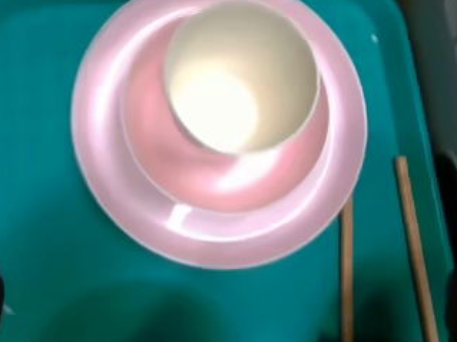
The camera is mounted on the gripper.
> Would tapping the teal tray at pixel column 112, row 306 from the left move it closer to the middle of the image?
yes
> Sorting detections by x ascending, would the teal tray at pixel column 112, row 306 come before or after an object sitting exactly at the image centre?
before
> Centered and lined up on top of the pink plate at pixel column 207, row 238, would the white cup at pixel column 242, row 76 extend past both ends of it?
no
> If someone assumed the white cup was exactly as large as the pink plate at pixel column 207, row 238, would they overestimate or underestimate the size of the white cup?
overestimate
